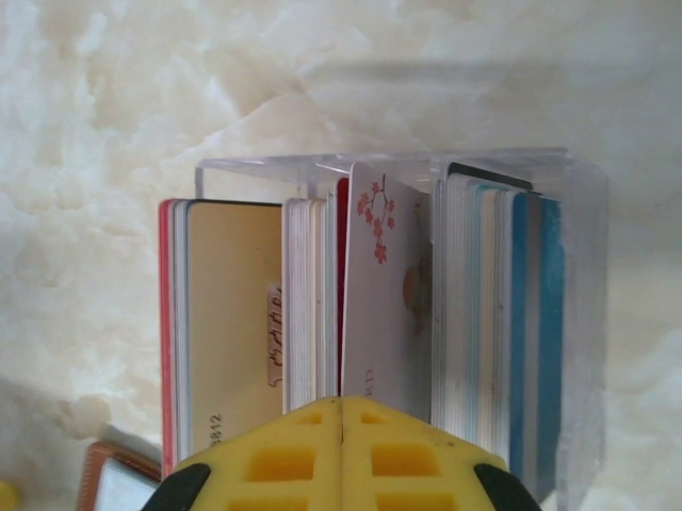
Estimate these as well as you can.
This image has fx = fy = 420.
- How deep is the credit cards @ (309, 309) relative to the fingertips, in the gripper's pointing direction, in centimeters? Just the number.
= 2.0
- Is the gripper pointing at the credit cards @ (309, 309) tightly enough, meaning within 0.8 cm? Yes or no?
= No
